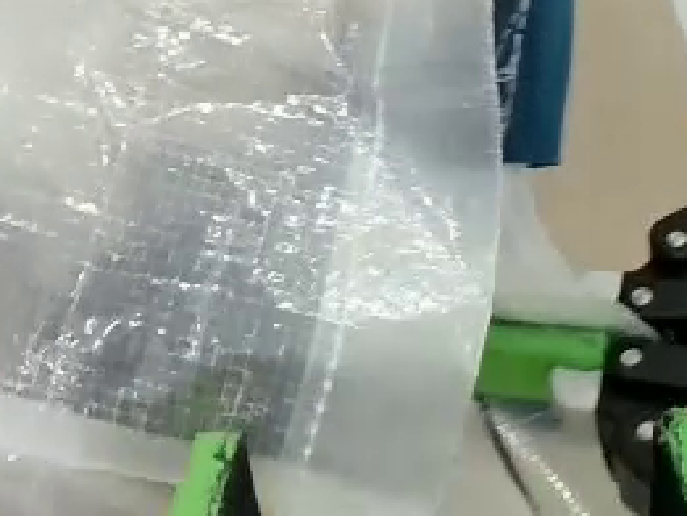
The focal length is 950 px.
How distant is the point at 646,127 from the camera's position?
685 millimetres

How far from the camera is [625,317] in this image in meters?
0.200

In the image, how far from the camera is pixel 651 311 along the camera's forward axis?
0.199m

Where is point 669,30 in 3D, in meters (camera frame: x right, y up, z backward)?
(0.271, 0.194, -0.750)

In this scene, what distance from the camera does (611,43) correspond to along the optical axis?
66.8cm

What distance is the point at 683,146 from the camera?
2.389 feet

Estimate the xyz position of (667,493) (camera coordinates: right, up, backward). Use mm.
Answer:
(47, -36, -133)

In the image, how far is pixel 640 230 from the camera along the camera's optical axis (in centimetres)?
65.1

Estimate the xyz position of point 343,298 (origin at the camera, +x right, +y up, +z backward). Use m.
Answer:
(0.000, -0.006, -0.145)

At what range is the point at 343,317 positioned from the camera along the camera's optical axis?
145mm

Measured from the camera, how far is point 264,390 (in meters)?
0.148

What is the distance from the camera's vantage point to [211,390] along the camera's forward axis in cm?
15.1
